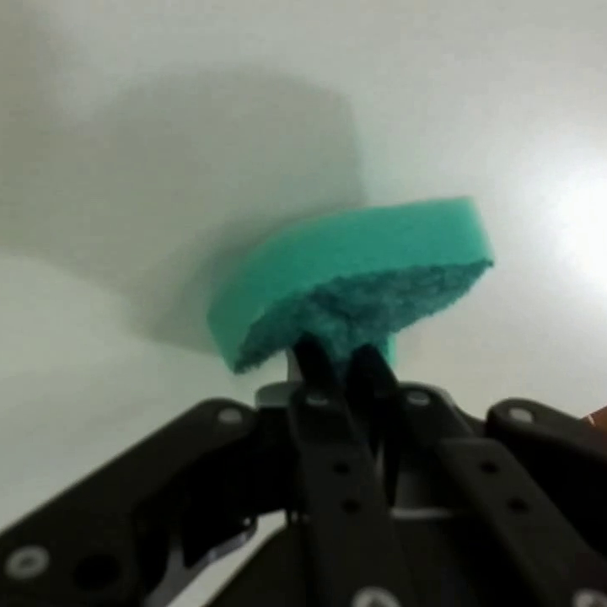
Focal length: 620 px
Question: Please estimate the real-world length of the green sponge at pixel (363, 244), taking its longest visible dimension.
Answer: 6 centimetres.

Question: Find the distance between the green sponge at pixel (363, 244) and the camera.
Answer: 13 centimetres.

